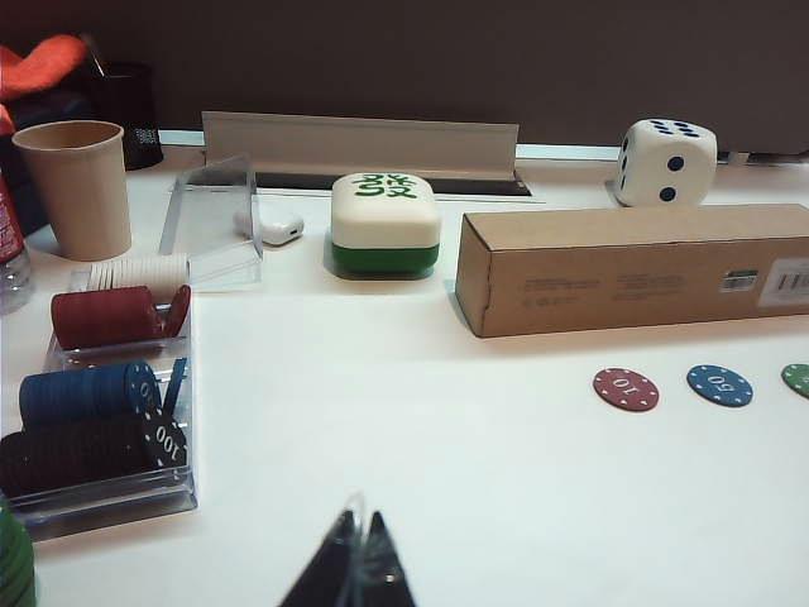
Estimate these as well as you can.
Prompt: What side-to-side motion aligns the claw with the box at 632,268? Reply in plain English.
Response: Compared with the fingertips, the box at 632,268 sits off to the side by 6.1in right.

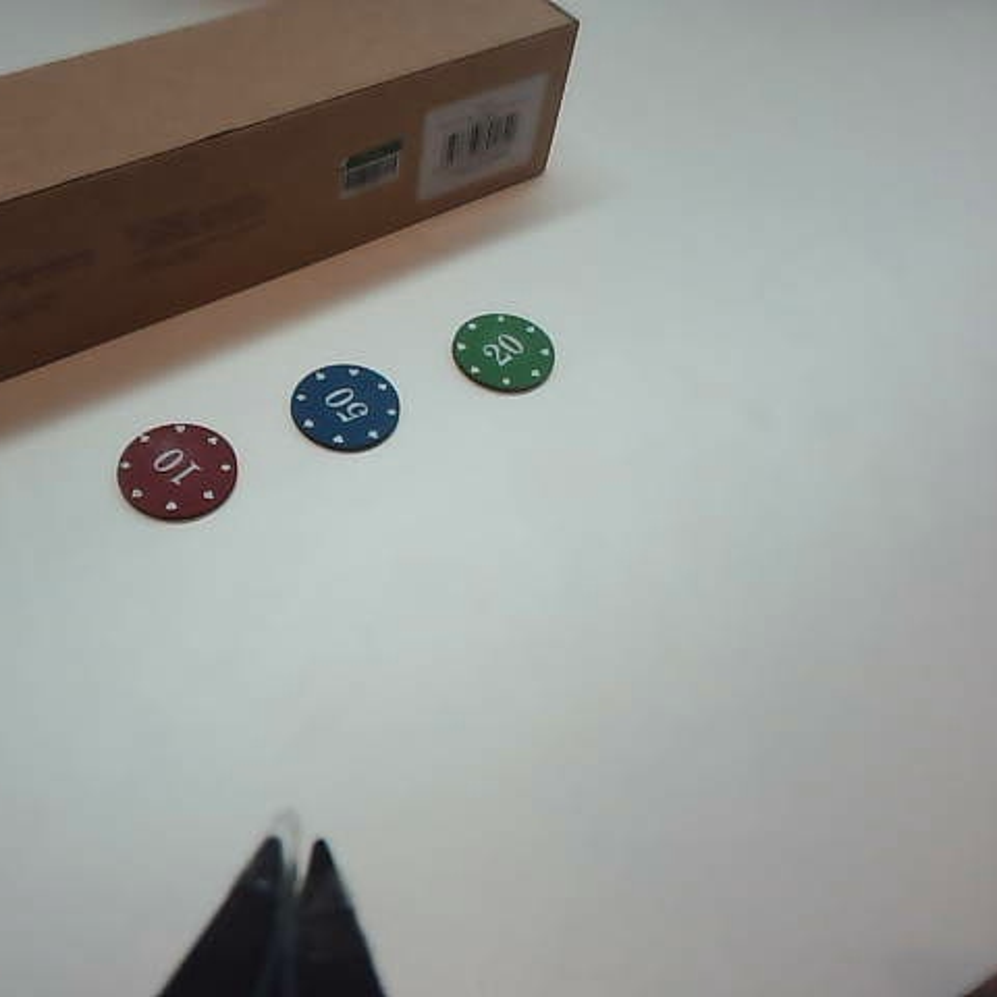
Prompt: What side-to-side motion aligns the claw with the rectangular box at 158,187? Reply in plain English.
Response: Compared with the fingertips, the rectangular box at 158,187 sits off to the side by 2.6in left.

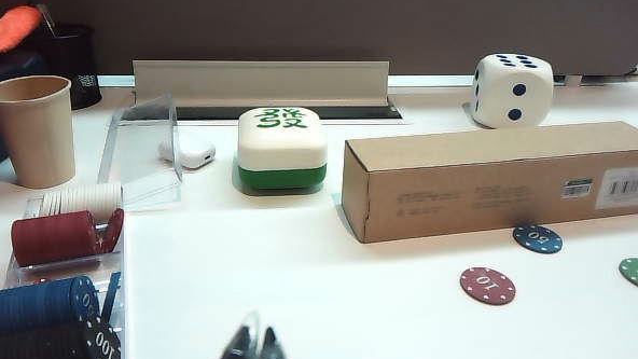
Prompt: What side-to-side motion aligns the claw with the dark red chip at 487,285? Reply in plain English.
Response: Compared with the fingertips, the dark red chip at 487,285 sits off to the side by 5.6in right.

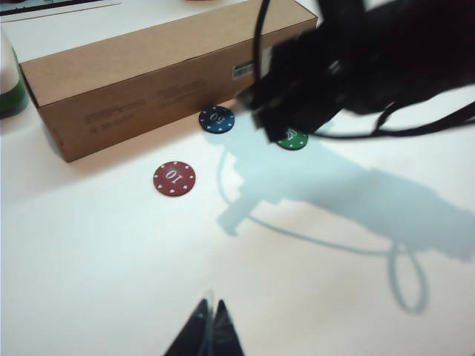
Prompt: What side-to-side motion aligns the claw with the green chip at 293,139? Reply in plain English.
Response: Compared with the fingertips, the green chip at 293,139 sits off to the side by 2.3in right.

